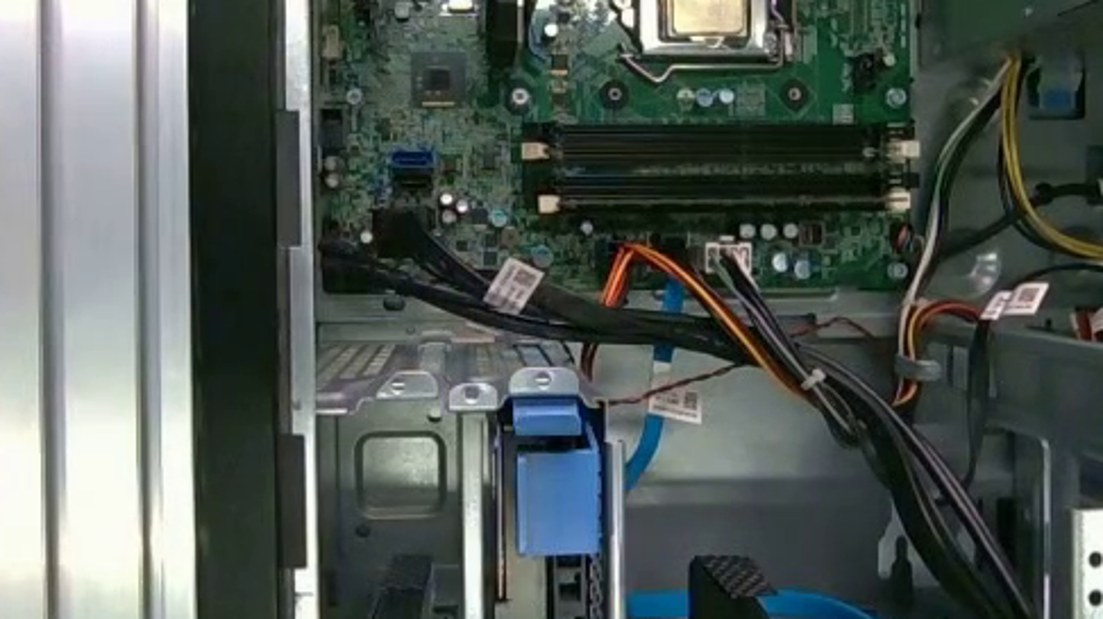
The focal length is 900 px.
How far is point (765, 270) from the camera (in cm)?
37.1
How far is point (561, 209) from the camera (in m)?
0.359
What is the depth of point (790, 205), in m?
0.367
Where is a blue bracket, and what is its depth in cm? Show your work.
Pixel: (561, 461)
Endpoints: (554, 398), (562, 554)
Size in the image = sqrt((562 - 554)^2 + (554 - 398)^2) = 156 px
Real size: about 4.1 cm
Distance = focal length * real size / size in the image = 900 * 4.1 / 156 = 23.7 cm
